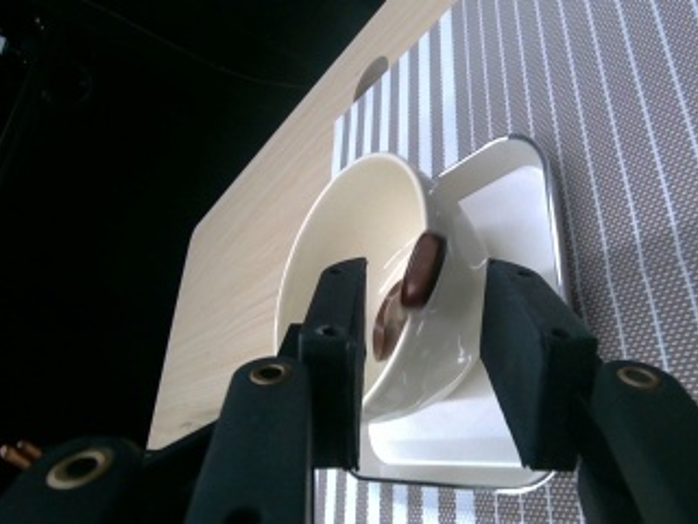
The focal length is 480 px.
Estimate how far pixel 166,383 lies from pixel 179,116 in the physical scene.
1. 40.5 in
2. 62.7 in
1
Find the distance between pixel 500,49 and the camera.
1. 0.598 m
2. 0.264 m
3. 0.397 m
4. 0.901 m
2
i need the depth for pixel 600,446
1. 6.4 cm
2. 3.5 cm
1
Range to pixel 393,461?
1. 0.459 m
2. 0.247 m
2
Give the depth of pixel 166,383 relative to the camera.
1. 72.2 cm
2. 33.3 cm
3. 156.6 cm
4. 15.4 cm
1
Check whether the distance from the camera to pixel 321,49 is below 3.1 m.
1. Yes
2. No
1
